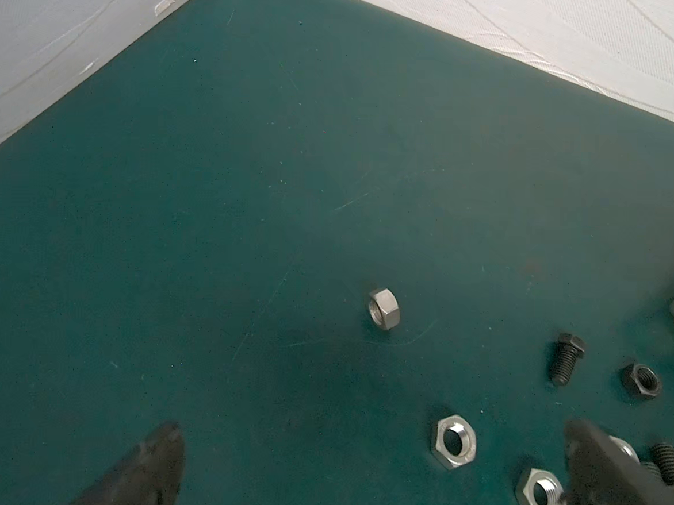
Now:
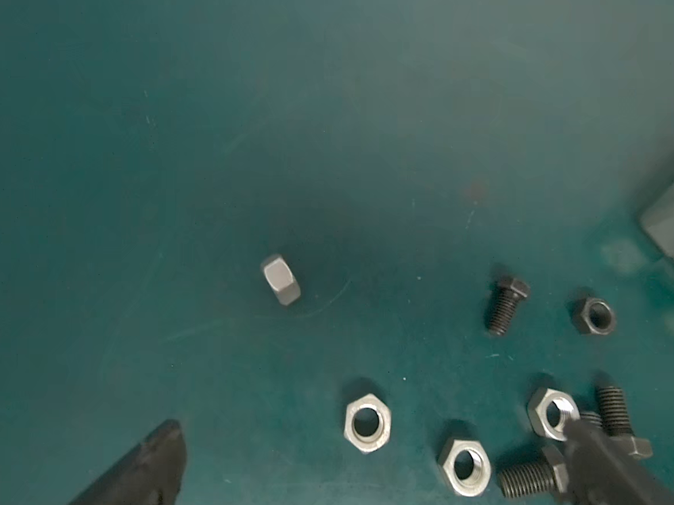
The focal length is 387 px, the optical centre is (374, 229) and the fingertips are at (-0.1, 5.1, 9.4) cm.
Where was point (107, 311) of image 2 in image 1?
[238, 317]
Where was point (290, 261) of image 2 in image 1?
[394, 294]
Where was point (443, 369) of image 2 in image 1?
[515, 408]
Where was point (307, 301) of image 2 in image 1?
[400, 333]
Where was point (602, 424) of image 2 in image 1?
[661, 472]
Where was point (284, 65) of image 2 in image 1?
[381, 158]
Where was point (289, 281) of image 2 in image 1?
[395, 307]
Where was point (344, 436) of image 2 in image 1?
[434, 452]
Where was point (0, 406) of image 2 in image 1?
[146, 381]
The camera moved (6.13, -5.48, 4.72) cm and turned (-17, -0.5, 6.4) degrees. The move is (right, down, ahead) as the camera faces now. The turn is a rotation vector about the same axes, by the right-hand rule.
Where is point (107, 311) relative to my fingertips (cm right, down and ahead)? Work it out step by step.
Same point in image 1: (238, 317)
Lens distortion: small
Corrected for the turn = (238, 317) rotated by (17, 0.5, -6.4) degrees = (249, 215)
Shift in x = 249 − 107 = 142 px
Pixels from centre = 249 − 374 = -125 px
Depth = (focal length × move right − pixels from centre × move ahead) / shift = (387 × 6.13 − (-125) × 4.72) / 142 = (2372.31 − (-590)) / 142 = 2962.31 / 142 = 20.9 cm
Right of the camera ≈ -14.5 cm
Down from the camera ≈ 4.1 cm
From the fingertips = (right, down, depth) − fingertips = (-14.5, 4.1, 20.9) − (-0.1, 5.1, 9.4) = (-14.4, -1.0, 11.5) cm
If I closed now, would that point be between the fingertips? no
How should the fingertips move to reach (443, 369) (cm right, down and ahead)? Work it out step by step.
Same point in image 1: (515, 408)
Lens distortion: small
Corrected for the turn = (515, 408) rotated by (17, 0.5, -6.4) degrees = (519, 268)
Shift in y = 268 − 369 = -101 px
Pixels from centre = 268 − 229 = 39 px
Depth = (focal length × move down − pixels from centre × move ahead) / shift = (387 × (-5.48) − 39 × 4.72) / (-101) = (-2120.76 − 184.08) / (-101) = -2304.84 / (-101) = 22.8 cm
Right of the camera ≈ 4.1 cm
Down from the camera ≈ 7.7 cm
From the fingertips = (right, down, depth) − fingertips = (4.1, 7.7, 22.8) − (-0.1, 5.1, 9.4) = (4.2, 2.6, 13.4) cm
If I closed now, would that point be between the fingertips? no
